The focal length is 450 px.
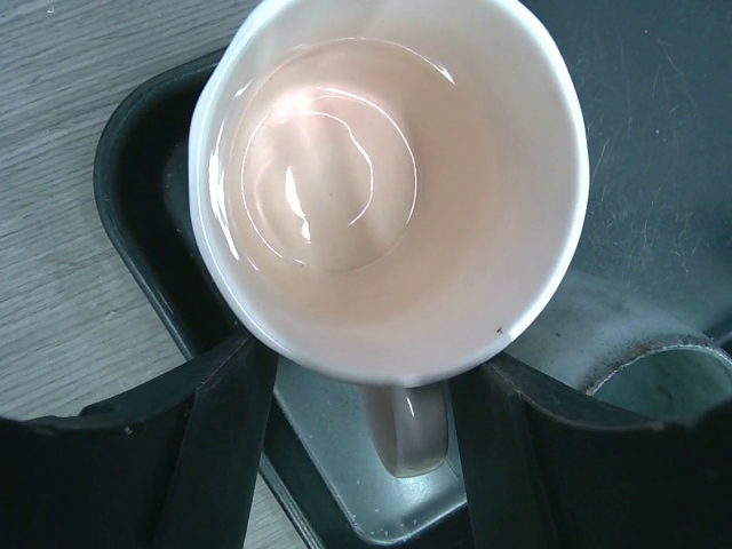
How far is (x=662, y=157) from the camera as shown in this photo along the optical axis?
215mm

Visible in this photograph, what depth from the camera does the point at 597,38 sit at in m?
0.19

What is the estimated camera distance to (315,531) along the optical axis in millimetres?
181

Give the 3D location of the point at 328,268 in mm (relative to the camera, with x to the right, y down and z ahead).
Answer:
(-14, -3, 169)

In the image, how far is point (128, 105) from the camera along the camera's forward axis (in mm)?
132

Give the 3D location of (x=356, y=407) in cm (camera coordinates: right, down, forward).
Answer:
(-0.4, 5.8, 19.8)

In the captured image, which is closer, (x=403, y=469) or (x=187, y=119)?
(x=403, y=469)

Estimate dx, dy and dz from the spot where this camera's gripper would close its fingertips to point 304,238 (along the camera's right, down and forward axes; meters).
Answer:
(-0.020, -0.031, 0.016)

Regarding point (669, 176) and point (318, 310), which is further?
point (669, 176)

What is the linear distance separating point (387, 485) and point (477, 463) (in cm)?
12.3

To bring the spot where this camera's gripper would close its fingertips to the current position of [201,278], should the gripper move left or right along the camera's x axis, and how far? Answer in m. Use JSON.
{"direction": "left", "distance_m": 0.060}

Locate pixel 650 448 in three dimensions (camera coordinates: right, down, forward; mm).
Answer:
(29, 18, 45)

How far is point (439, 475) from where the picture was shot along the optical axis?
218 mm

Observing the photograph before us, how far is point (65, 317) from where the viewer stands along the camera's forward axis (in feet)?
0.53

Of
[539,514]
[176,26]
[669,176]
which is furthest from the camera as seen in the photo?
[669,176]

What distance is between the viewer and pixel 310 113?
0.15m

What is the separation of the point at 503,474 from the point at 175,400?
0.202 ft

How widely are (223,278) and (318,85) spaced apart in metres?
0.08

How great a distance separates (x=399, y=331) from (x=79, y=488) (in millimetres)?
85

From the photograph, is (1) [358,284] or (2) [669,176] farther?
(2) [669,176]

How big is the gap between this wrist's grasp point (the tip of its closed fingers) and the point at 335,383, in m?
0.05

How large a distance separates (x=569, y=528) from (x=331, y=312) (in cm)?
8.8

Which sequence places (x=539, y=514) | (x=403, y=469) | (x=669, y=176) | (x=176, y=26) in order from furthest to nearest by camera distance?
(x=669, y=176)
(x=176, y=26)
(x=403, y=469)
(x=539, y=514)

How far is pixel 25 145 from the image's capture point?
146 millimetres

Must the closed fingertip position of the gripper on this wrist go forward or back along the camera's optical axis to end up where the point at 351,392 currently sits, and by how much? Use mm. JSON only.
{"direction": "forward", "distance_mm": 47}

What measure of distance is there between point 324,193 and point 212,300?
59 millimetres

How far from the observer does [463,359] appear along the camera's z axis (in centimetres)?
10.7
